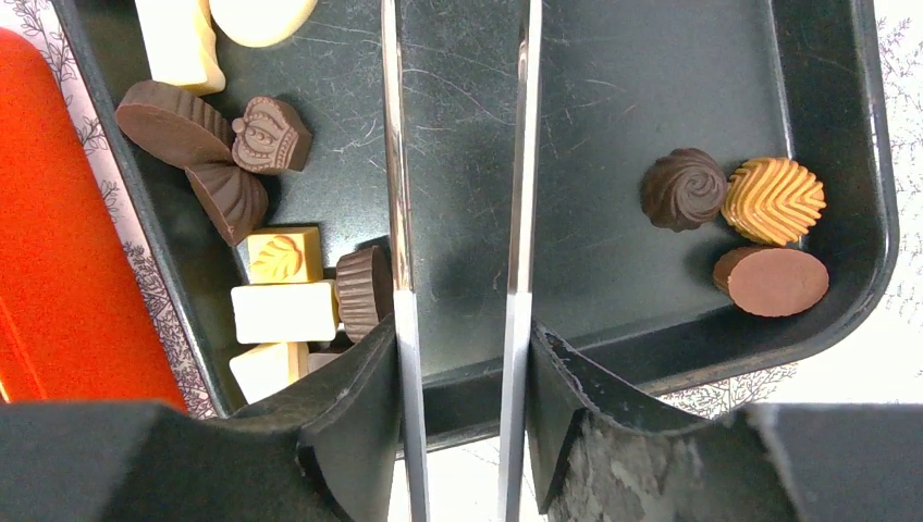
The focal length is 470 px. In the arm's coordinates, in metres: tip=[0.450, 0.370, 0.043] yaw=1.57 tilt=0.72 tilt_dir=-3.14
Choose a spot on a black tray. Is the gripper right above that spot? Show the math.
Black tray: at (741, 78)
Where the gripper would land: (465, 299)
Error right in the picture ≈ 0.099 m
Error up in the picture ≈ 0.081 m
Picture right, in the arm's axes = (cos(yaw), sin(yaw)) = (cos(1.57), sin(1.57)) = (0.001, 1.000)
Picture up, in the arm's axes = (-sin(yaw), cos(yaw)) = (-1.000, 0.001)
Move = error right · picture right + error up · picture up = 0.099 · (0.001, 1.000) + 0.081 · (-1.000, 0.001) = (-0.081, 0.099) m
Goal = tip + move = (0.450, 0.370) + (-0.081, 0.099) = (0.369, 0.469) m
Length of the move = √((-0.081)² + 0.099²) = 0.128 m
Lined up (within 0.02 m)? 0.128 ≥ 0.02, so no
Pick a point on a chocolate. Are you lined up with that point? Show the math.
Chocolate: at (684, 187)
Where the gripper would land: (465, 299)
Error right in the picture ≈ 0.074 m
Error up in the picture ≈ 0.042 m
Picture right, in the arm's axes = (cos(yaw), sin(yaw)) = (cos(1.57), sin(1.57)) = (0.001, 1.000)
Picture up, in the arm's axes = (-sin(yaw), cos(yaw)) = (-1.000, 0.001)
Move = error right · picture right + error up · picture up = 0.074 · (0.001, 1.000) + 0.042 · (-1.000, 0.001) = (-0.042, 0.074) m
Goal = tip + move = (0.450, 0.370) + (-0.042, 0.074) = (0.408, 0.444) m
Length of the move = √((-0.042)² + 0.074²) = 0.085 m
Lined up (within 0.02 m)? 0.085 ≥ 0.02, so no
